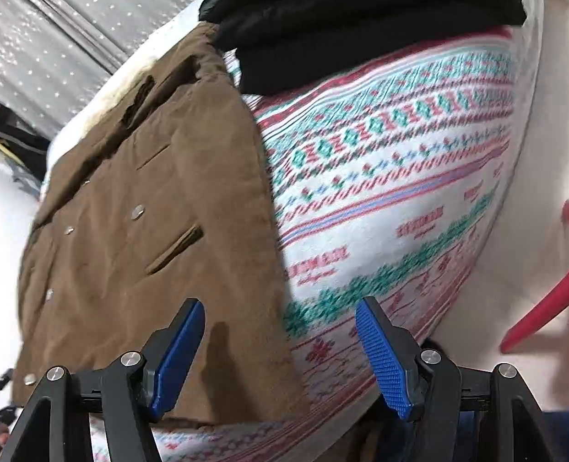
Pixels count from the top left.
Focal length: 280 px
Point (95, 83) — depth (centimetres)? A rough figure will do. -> Approximately 177 centimetres
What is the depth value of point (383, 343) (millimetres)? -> Approximately 83 millimetres
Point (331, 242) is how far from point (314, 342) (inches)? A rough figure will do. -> Approximately 2 inches
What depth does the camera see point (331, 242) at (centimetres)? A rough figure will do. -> Approximately 15 centimetres
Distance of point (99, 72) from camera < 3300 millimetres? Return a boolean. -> True
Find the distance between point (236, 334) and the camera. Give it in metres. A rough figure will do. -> Approximately 0.14 metres
